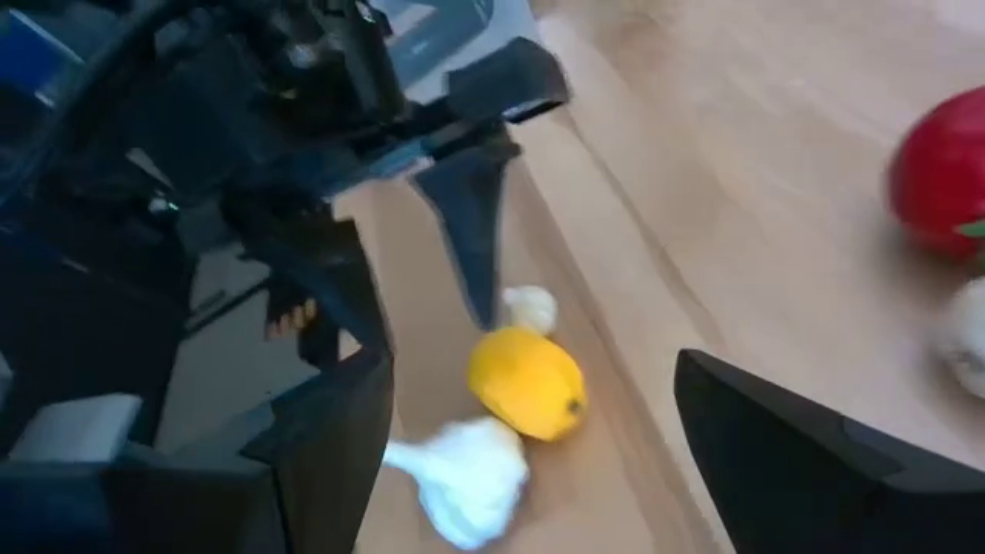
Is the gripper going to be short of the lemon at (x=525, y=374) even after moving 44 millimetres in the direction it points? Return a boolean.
true
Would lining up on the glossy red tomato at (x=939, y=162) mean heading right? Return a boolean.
true
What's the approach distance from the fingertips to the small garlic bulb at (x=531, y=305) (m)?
0.162 metres
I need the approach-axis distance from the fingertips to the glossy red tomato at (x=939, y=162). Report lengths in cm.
8.7 centimetres
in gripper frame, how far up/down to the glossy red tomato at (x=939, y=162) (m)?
0.033 metres up
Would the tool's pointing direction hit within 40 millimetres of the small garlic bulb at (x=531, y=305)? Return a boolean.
false
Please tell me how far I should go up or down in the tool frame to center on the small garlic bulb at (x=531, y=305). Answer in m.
0.056 metres down
